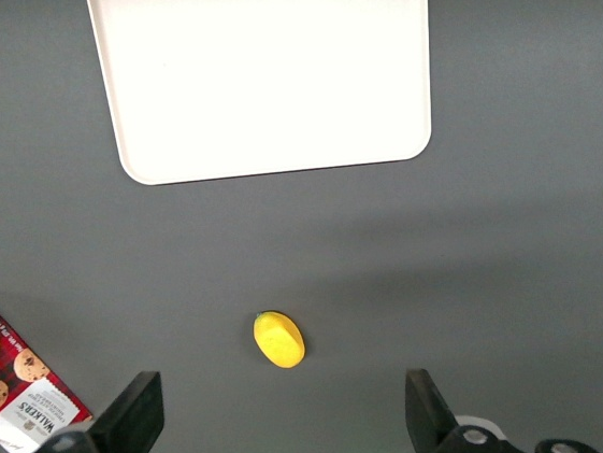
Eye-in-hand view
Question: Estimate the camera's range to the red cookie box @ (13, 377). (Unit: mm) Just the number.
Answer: 555

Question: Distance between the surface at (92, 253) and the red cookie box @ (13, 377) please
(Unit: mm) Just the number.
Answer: 197

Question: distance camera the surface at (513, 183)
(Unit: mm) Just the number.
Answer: 537

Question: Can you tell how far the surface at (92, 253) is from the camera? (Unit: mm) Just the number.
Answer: 555

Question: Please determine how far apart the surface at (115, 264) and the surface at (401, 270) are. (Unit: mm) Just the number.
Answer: 384

